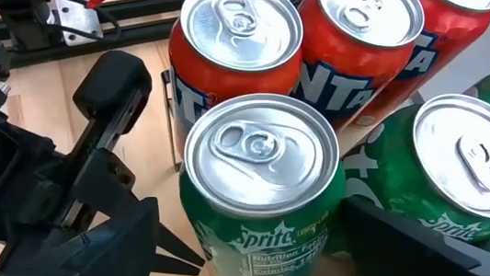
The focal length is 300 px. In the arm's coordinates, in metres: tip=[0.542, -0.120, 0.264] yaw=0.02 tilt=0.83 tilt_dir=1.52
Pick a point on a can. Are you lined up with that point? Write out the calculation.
Can: at (259, 197)
Spot straight below the gripper: (258, 213)
Error right in the picture ≈ -0.002 m
Error up in the picture ≈ -0.001 m
Picture right, in the arm's axes = (cos(yaw), sin(yaw)) = (cos(0.02), sin(0.02)) = (1.000, 0.020)
Picture up, in the arm's axes = (-sin(yaw), cos(yaw)) = (-0.020, 1.000)
Move = error right * picture right + error up * picture up = -0.002 * (1.000, 0.020) + (-0.001) * (-0.020, 1.000) = (-0.002, -0.001) m
New position = tip + move = (0.542, -0.120) + (-0.002, -0.001) = (0.540, -0.121) m
Distance to move = sqrt((-0.002)^2 + (-0.001)^2) = 0.002 m
Lined up (within 0.02 m)? 0.002 < 0.02, so yes
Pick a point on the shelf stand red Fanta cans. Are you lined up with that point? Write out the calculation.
Shelf stand red Fanta cans: at (232, 45)
Spot straight below the gripper: (258, 213)
Error right in the picture ≈ -0.011 m
Error up in the picture ≈ 0.068 m
Picture right, in the arm's axes = (cos(yaw), sin(yaw)) = (cos(0.02), sin(0.02)) = (1.000, 0.020)
Picture up, in the arm's axes = (-sin(yaw), cos(yaw)) = (-0.020, 1.000)
Move = error right * picture right + error up * picture up = -0.011 * (1.000, 0.020) + 0.068 * (-0.020, 1.000) = (-0.012, 0.068) m
New position = tip + move = (0.542, -0.120) + (-0.012, 0.068) = (0.530, -0.052) m
Distance to move = sqrt((-0.012)^2 + 0.068^2) = 0.069 m
Lined up (within 0.02 m)? 0.069 >= 0.02, so no
